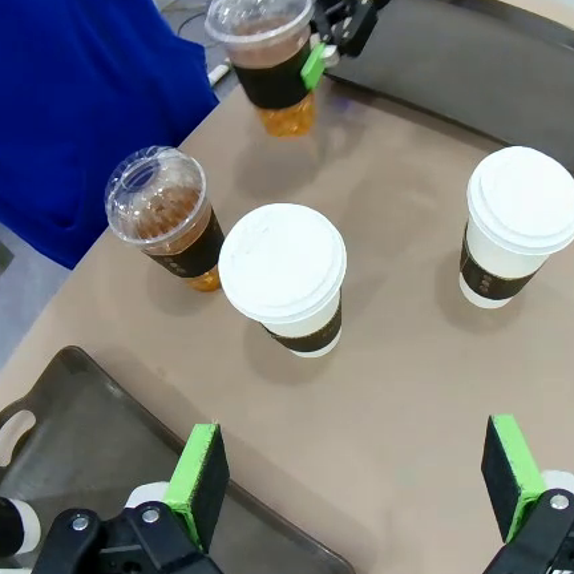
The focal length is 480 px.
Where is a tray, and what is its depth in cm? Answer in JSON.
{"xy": [93, 447], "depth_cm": 45.0}
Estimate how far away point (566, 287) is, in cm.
47.1
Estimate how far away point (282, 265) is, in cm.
32.7
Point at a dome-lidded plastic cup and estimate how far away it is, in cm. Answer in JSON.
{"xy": [161, 211], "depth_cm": 37.6}
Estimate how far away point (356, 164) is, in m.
0.557
